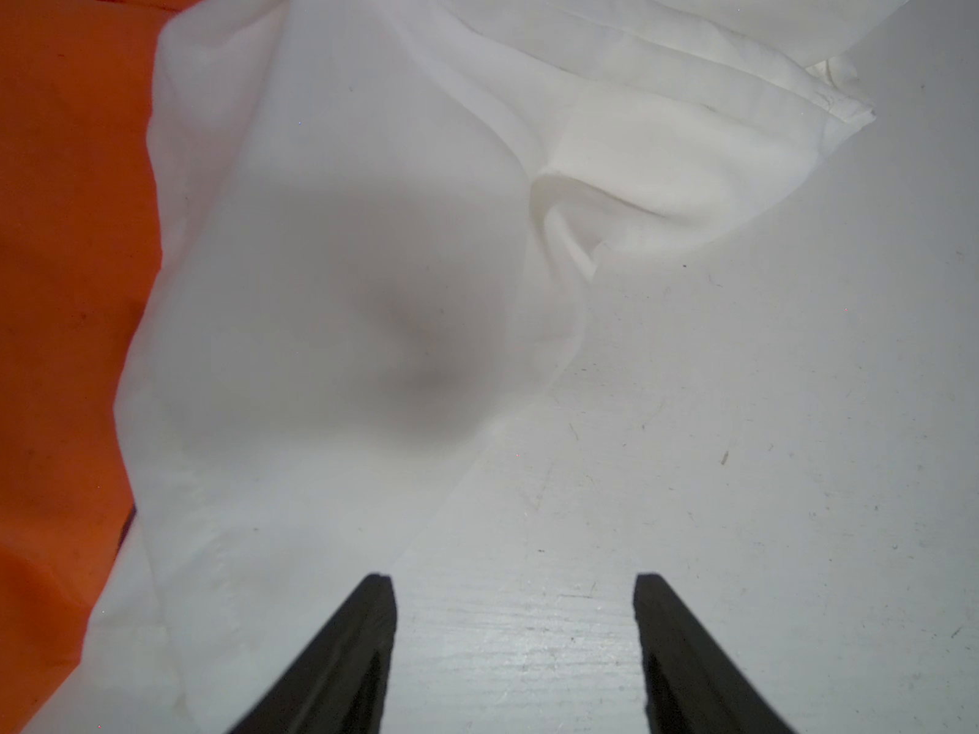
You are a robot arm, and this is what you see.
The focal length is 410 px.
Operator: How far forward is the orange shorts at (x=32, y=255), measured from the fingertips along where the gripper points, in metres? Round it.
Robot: 0.09 m
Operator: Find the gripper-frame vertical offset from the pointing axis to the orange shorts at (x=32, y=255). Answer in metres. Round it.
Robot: Up: 0.05 m
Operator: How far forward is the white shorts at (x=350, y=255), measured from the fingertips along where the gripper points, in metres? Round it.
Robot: 0.08 m
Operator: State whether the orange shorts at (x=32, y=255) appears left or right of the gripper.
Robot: Left
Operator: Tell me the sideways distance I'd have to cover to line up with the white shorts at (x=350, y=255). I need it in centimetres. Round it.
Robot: Left: 6 cm
